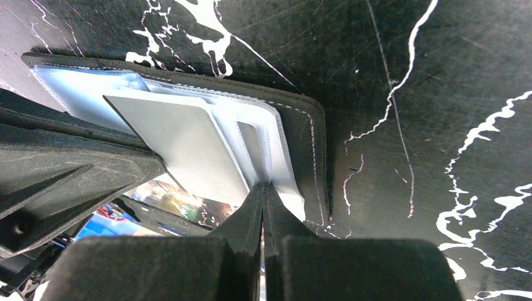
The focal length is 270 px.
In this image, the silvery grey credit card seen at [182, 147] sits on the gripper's left.
